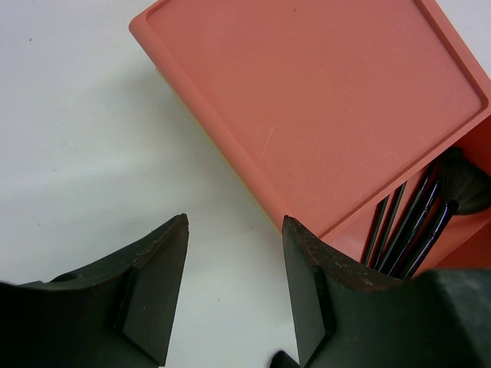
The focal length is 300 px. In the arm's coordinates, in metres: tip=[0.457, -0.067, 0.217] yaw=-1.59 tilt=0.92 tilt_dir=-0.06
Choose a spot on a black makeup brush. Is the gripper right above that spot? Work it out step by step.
Black makeup brush: at (466, 184)
Where the gripper would land: (234, 208)
Offset right in the image ≈ 0.216 m
Offset up in the image ≈ 0.022 m
Image right, in the arm's axes = (cos(yaw), sin(yaw)) = (cos(-1.59), sin(-1.59)) = (-0.019, -1.000)
Image up, in the arm's axes = (-sin(yaw), cos(yaw)) = (1.000, -0.019)
Move = offset right × image right + offset up × image up = 0.216 × (-0.019, -1.000) + 0.022 × (1.000, -0.019) = (0.018, -0.216) m
Goal = tip + move = (0.457, -0.067) + (0.018, -0.216) = (0.475, -0.283) m
Distance to move = √(0.018² + (-0.216)²) = 0.217 m
Lined up (within 0.02 m)? 0.217 ≥ 0.02, so no
